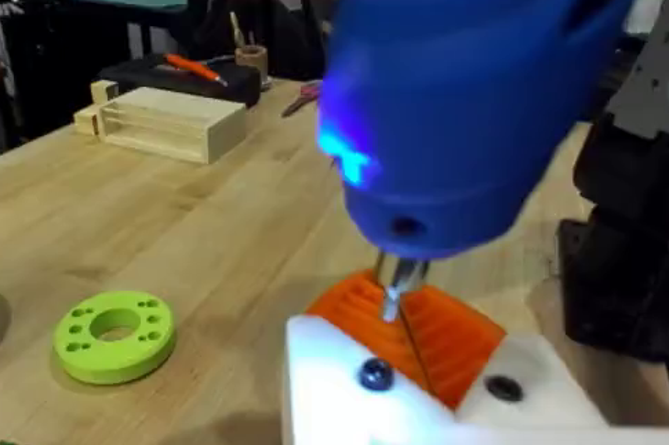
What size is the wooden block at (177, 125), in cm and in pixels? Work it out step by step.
Real size: about 21.5 cm
Edge pixels: (98, 112), (245, 137)
Size in pixels = sqrt((245 - 98)^2 + (137 - 112)^2) = 149 px
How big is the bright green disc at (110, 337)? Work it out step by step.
Real size: about 8.7 cm
Edge pixels: (54, 341), (175, 333)
Size in pixels = sqrt((175 - 54)^2 + (341 - 333)^2) = 121 px
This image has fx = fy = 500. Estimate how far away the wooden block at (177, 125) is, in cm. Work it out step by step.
Depth = focal length * real size / size in pixels = 500 * 21.5 / 149 = 72.1 cm
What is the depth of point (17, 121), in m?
2.725
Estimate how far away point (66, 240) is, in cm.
51.6
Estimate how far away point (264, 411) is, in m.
0.345
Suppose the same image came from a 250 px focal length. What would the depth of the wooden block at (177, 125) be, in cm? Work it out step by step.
Depth = focal length * real size / size in pixels = 250 * 21.5 / 149 = 36.1 cm
